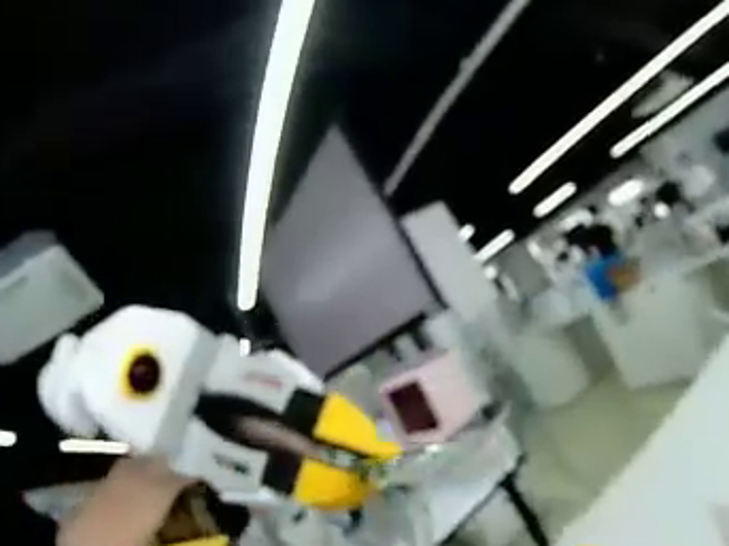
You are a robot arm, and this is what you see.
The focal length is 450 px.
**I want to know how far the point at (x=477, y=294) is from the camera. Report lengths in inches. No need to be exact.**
Looks like 179in.

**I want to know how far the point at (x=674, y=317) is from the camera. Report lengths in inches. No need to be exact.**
Looks like 88in.

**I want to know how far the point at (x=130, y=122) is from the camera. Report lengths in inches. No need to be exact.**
Looks like 85in.

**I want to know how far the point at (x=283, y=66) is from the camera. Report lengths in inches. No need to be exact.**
Looks like 76in.

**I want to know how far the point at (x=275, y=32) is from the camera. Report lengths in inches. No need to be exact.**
Looks like 68in.

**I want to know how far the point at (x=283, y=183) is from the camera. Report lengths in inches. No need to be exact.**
Looks like 138in.

